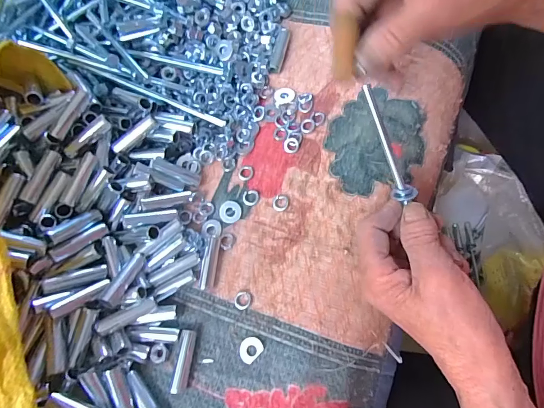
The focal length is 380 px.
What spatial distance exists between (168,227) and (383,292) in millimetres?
173

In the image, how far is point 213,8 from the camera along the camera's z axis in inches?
14.29

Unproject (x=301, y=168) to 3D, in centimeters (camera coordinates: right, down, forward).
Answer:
(2.5, -3.0, 32.0)

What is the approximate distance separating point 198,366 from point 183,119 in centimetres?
20.4

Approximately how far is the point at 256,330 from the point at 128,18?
292 millimetres

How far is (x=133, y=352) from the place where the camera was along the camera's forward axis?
287 mm

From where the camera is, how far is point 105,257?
0.30 meters

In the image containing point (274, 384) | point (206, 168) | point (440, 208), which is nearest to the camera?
point (274, 384)

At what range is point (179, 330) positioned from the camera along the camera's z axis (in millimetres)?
290

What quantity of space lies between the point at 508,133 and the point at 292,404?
1.346 ft

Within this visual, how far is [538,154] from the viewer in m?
0.44

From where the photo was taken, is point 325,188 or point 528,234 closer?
point 325,188

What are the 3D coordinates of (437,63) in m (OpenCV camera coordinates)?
(0.148, -0.125, 0.328)

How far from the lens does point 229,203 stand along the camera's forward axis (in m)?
0.32

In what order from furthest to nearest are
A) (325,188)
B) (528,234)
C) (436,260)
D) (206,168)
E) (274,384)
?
(528,234) → (206,168) → (325,188) → (274,384) → (436,260)

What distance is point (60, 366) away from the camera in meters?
0.26

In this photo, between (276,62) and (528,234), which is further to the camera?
(528,234)

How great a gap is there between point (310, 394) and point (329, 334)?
0.04m

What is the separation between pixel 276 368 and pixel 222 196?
0.477 ft

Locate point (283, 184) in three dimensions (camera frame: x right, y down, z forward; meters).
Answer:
(0.010, -0.016, 0.320)

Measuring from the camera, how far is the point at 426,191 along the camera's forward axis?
1.055 feet

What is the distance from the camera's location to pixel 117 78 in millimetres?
334

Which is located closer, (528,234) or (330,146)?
(330,146)
